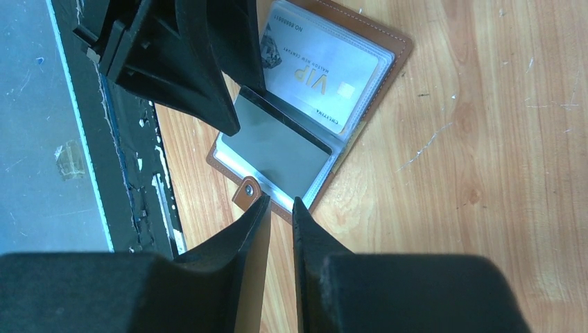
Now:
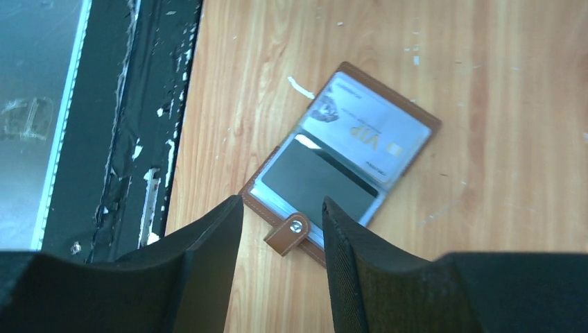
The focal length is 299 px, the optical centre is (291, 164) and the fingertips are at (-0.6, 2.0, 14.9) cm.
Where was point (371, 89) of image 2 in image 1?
[311, 12]
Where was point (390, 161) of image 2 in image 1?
[342, 106]
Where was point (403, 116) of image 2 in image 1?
[353, 42]
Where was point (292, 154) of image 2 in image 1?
[241, 111]
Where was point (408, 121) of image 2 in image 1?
[360, 48]
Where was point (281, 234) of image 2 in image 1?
[240, 196]
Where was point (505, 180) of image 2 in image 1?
[515, 75]
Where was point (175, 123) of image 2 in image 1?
[155, 129]
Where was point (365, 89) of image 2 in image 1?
[305, 13]
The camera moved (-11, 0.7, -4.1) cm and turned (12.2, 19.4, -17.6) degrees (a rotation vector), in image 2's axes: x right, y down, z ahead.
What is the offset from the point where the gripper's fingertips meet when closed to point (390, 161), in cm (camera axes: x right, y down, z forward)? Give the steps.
Same point in image 1: (342, 106)
Lens distortion: small
With the camera's turn undone = (342, 106) rotated by (-12.2, -19.4, 17.6) degrees = (246, 172)
Parallax in x = 246 - 390 = -144 px
Pixels from centre = 246 - 291 = -45 px
Depth = (focal length * move right - pixels from centre * move ahead) / parallax = (299 * (-11) - (-45) * (-4.1)) / (-144) = (-3289 - 184.5) / (-144) = -3473.5 / (-144) = 24.1 cm
Right of the camera = (x - centre x) * depth / focal length = (390 - 291) * 24.1 / 299 = 8.0 cm
Down from the camera = (y - centre y) * depth / focal length = (161 - 164) * 24.1 / 299 = -0.2 cm
From the fingertips = (right, down, depth) - fingertips = (8.0, -0.2, 24.1) - (-0.6, 2.0, 14.9) = (8.6, -2.2, 9.2) cm
If I closed now, would that point be between the fingertips? no
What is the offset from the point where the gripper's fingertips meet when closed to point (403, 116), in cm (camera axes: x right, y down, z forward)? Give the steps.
Same point in image 1: (353, 42)
Lens distortion: small
With the camera's turn undone = (353, 42) rotated by (-12.2, -19.4, 17.6) degrees = (273, 120)
Parallax in x = 273 - 403 = -130 px
Pixels from centre = 273 - 291 = -18 px
Depth = (focal length * move right - pixels from centre * move ahead) / parallax = (299 * (-11) - (-18) * (-4.1)) / (-130) = (-3289 - 73.8) / (-130) = -3362.8 / (-130) = 25.9 cm
Right of the camera = (x - centre x) * depth / focal length = (403 - 291) * 25.9 / 299 = 9.7 cm
Down from the camera = (y - centre y) * depth / focal length = (116 - 164) * 25.9 / 299 = -4.2 cm
From the fingertips = (right, down, depth) - fingertips = (9.7, -4.2, 25.9) - (-0.6, 2.0, 14.9) = (10.3, -6.2, 11.0) cm
If I closed now, would that point be between the fingertips? no
